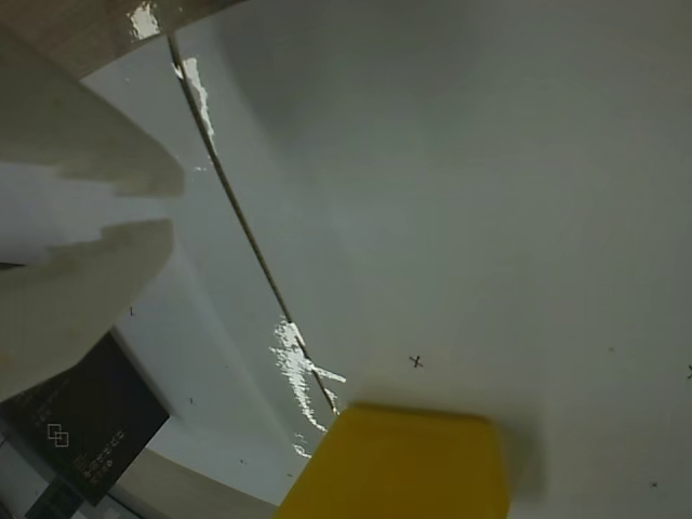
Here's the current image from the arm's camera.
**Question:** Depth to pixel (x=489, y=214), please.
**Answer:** 14.3 centimetres.

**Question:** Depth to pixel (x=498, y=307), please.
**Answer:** 16.0 centimetres.

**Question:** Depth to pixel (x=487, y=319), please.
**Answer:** 16.5 centimetres.

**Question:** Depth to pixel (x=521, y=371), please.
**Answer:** 17.1 centimetres.

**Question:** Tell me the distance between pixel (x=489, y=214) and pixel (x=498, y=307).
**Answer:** My estimate is 3.6 centimetres.

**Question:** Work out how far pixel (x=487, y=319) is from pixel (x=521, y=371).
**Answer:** Approximately 2.8 centimetres.

